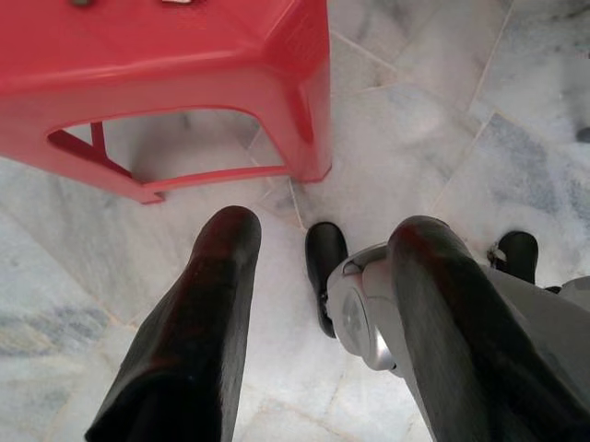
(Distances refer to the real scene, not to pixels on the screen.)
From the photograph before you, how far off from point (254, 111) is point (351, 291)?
6.89 inches

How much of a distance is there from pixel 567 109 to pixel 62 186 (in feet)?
2.930

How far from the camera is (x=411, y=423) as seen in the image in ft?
2.169

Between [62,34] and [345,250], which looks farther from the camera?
[345,250]

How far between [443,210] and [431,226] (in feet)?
1.988

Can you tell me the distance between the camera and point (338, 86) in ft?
2.132

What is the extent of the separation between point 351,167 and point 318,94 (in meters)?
0.358

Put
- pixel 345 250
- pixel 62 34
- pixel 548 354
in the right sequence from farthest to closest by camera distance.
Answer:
pixel 345 250 > pixel 62 34 > pixel 548 354

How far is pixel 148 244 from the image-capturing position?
654 millimetres

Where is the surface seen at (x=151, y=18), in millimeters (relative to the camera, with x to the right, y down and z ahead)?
(-78, -109, 200)

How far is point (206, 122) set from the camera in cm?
64.4

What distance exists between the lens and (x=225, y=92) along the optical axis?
235 millimetres

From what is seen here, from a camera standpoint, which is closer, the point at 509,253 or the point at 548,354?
the point at 548,354

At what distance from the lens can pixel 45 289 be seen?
25.89 inches

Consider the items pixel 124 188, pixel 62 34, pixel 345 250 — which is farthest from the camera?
pixel 345 250

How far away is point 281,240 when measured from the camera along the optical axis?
2.156 feet

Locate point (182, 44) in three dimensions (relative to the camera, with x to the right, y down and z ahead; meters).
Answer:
(-0.062, -0.096, 0.202)

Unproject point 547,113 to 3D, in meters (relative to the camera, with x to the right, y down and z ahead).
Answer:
(0.438, -0.190, 0.655)

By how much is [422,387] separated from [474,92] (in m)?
0.684

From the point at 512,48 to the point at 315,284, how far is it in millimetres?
536

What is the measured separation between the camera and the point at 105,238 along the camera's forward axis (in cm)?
65.4

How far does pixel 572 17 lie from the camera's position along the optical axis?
0.652m

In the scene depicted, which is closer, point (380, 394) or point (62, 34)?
point (62, 34)
